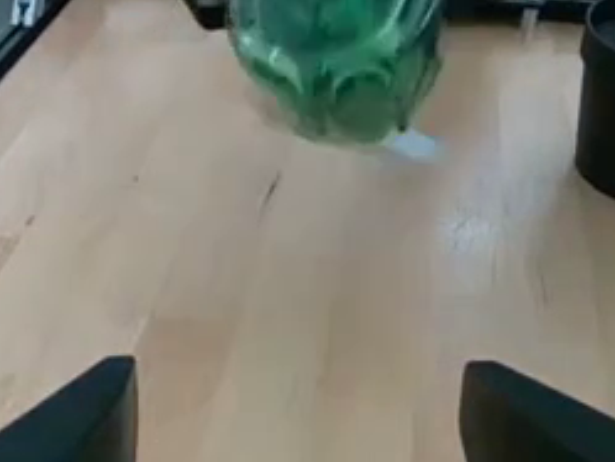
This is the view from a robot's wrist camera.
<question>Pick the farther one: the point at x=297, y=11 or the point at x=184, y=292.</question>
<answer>The point at x=184, y=292</answer>
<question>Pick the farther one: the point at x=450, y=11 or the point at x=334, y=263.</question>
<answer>The point at x=334, y=263</answer>
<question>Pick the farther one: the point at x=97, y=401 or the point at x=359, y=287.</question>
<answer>The point at x=359, y=287</answer>
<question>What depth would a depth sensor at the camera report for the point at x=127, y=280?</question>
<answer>Approximately 43.0 cm</answer>
